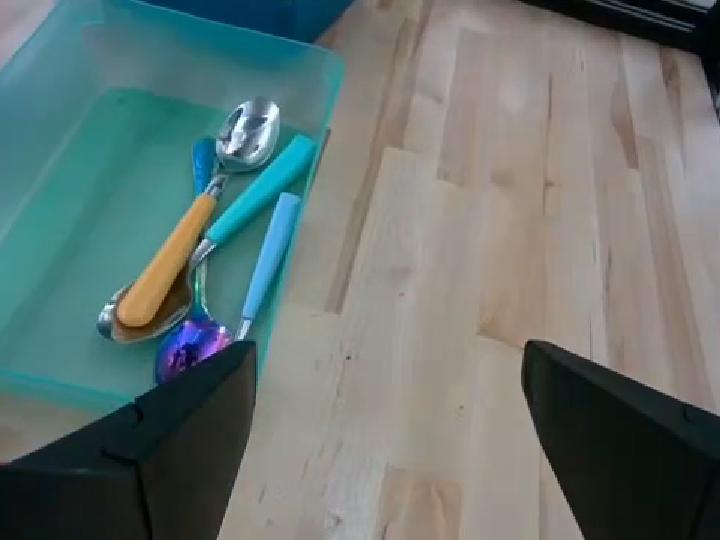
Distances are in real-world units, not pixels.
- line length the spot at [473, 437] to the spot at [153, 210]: 24.4 cm.
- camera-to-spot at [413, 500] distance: 25.4 cm.
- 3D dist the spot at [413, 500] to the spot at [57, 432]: 18.5 cm.
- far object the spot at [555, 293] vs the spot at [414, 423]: The spot at [555, 293].
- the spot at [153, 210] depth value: 31.6 cm.
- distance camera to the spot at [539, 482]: 27.1 cm.
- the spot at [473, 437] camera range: 27.7 cm.
